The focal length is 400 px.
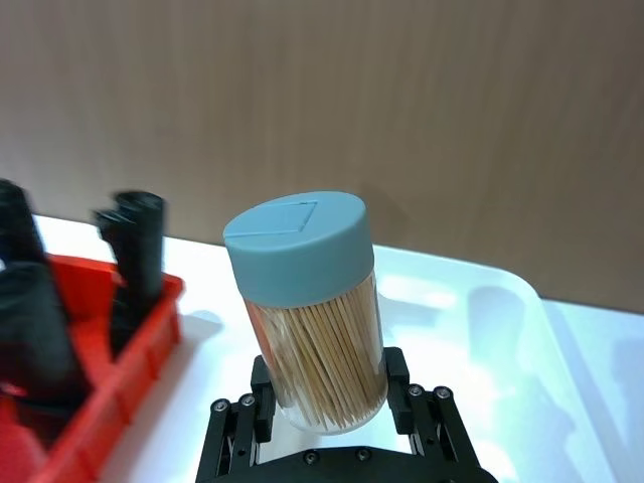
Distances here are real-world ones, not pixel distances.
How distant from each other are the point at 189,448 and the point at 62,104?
439 millimetres

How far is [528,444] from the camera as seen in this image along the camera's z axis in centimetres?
30.8

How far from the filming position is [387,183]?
48.1 centimetres

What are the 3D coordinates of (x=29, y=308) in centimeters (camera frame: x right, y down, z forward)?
(-17.2, 3.9, 23.2)

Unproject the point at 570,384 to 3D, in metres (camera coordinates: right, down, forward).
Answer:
(0.173, 0.099, 0.273)

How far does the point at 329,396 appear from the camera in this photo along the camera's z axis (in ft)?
0.417

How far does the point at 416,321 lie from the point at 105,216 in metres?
0.311

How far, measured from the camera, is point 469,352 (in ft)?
1.369

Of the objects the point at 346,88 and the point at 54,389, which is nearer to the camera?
the point at 54,389

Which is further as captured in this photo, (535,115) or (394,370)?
(535,115)

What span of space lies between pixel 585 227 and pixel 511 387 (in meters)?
0.237

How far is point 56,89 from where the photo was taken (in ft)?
1.587

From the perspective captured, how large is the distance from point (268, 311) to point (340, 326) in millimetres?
22

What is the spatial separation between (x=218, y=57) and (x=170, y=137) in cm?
12.1

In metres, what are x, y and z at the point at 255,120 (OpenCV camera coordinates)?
(-0.077, -0.143, 0.465)

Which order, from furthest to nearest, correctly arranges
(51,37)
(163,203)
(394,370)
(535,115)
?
(51,37) > (535,115) > (163,203) > (394,370)

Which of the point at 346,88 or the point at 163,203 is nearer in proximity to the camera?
the point at 163,203

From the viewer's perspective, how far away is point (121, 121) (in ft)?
1.617

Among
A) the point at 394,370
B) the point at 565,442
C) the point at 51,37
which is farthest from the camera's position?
the point at 51,37

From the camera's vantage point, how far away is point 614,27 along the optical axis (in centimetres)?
36.1

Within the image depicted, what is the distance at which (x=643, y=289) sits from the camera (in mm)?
500

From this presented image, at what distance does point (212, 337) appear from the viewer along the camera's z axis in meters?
0.428

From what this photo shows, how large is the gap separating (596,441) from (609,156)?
0.316 metres
